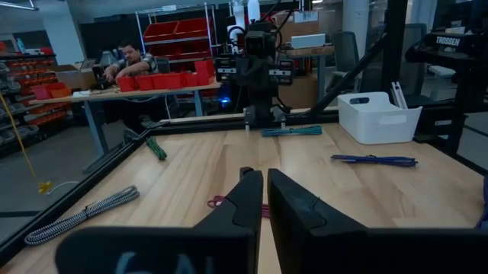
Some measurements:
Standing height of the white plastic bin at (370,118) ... 0.084 metres
